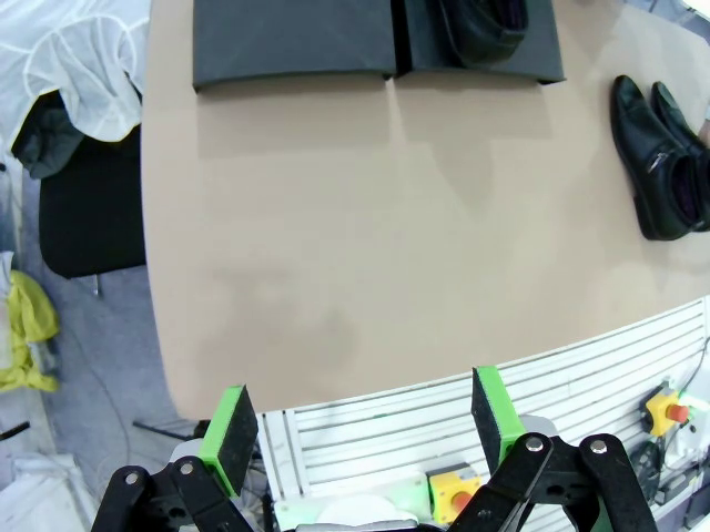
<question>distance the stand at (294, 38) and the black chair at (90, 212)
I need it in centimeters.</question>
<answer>76.9</answer>
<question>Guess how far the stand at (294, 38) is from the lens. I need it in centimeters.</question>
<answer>36.1</answer>
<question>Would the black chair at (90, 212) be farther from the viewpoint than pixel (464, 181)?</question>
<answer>Yes</answer>
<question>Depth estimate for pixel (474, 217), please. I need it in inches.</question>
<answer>18.4</answer>
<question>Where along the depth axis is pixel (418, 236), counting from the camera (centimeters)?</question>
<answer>45.4</answer>
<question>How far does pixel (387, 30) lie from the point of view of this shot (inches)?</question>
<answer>14.8</answer>
